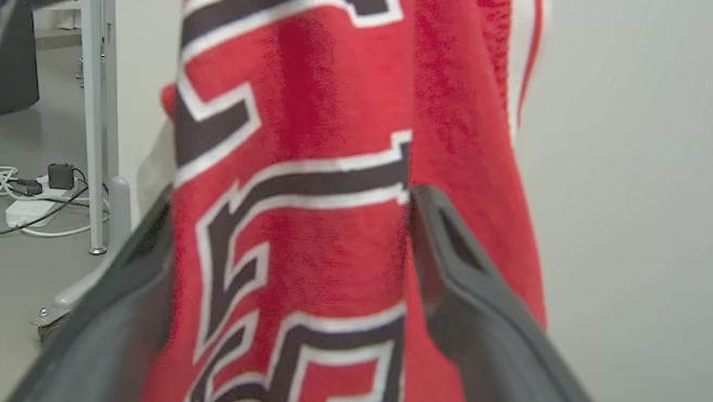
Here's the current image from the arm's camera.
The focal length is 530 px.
Range to the hanging jersey located at <291, 111> in inches?
Answer:
3.7 inches, roughly.
Range to the point at <556, 79> in inches?
Answer:
24.0 inches, roughly.
Range to the point at <352, 292> in inches?
Answer:
4.1 inches, roughly.
